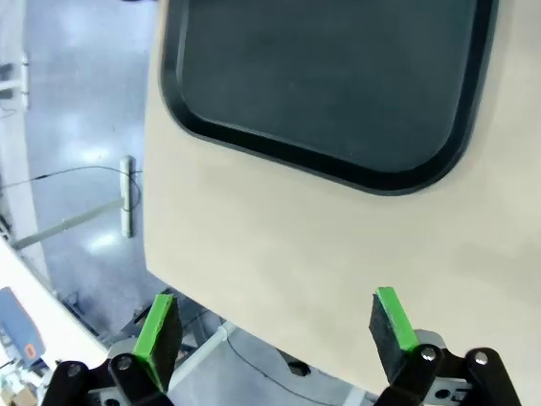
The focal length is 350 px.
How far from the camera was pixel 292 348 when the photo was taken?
33.6 cm

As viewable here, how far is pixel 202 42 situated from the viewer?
280 millimetres

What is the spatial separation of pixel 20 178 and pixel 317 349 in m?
3.462

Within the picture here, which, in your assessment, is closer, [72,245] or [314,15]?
[314,15]

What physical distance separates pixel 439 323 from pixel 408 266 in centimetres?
5.8

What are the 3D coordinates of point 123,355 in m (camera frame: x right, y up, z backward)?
(-0.046, -0.047, -0.093)

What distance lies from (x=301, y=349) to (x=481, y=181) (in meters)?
0.236

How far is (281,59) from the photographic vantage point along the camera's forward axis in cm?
24.8

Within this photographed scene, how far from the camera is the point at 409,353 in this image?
0.306 feet

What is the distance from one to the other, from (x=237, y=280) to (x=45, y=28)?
257.1cm

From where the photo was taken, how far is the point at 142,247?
1891mm

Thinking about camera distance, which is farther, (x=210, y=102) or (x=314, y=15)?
(x=210, y=102)

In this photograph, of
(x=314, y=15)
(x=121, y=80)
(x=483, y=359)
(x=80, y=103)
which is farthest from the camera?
(x=80, y=103)

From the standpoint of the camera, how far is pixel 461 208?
0.217 m

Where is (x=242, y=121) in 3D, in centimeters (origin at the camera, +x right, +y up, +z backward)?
(-2.3, 6.8, -28.2)

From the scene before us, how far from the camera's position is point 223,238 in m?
0.337

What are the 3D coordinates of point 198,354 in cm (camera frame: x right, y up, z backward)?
(-23.1, -48.5, -102.3)

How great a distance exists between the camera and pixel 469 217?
0.705 feet

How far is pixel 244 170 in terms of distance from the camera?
300 millimetres

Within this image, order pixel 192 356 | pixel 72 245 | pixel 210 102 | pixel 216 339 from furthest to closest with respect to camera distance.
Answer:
pixel 72 245 > pixel 216 339 > pixel 192 356 > pixel 210 102

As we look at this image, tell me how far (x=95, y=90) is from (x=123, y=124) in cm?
33.0

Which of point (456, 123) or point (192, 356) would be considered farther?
point (192, 356)

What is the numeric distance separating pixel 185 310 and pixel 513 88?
5.652 ft
